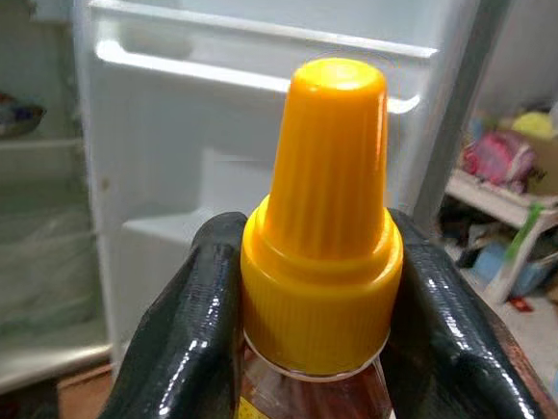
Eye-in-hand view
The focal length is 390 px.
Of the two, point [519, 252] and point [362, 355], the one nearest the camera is point [362, 355].
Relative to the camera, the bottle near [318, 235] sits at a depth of 6.1 cm.
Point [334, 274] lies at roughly 6.2 cm from the camera.
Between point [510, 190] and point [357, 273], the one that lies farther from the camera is point [510, 190].
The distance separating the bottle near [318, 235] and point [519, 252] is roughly 145.9 cm.
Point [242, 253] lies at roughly 7.0 cm from the camera.
